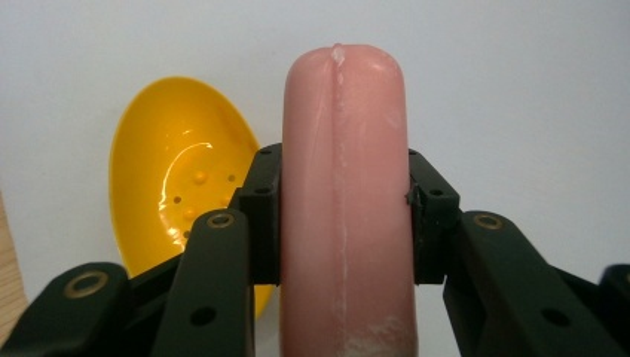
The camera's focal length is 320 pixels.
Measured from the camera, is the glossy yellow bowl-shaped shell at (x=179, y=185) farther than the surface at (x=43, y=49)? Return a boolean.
false
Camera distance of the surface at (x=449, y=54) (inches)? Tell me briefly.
The distance between the lens and the surface at (x=449, y=54) is 10.1in.
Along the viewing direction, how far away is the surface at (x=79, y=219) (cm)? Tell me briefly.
Measured from the camera, the surface at (x=79, y=219) is 19.1cm away.
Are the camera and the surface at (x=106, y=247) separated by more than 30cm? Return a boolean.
false
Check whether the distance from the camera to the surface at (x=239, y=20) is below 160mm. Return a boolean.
false
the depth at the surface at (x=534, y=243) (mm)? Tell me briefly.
The depth of the surface at (x=534, y=243) is 213mm.
